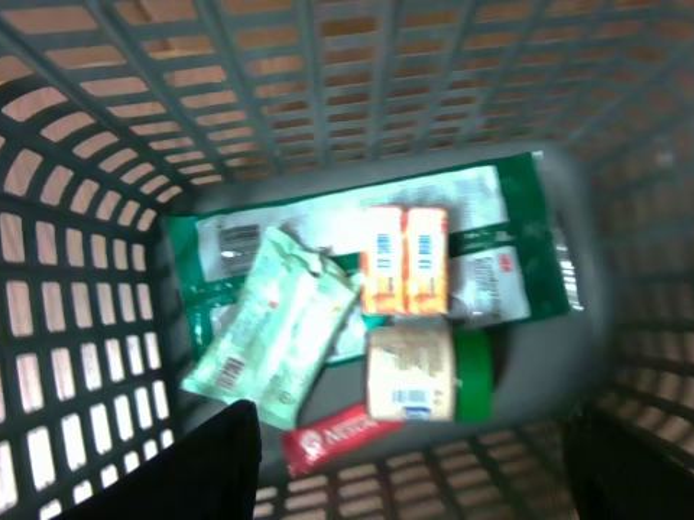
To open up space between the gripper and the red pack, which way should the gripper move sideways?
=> right
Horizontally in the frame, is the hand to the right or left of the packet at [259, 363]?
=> right
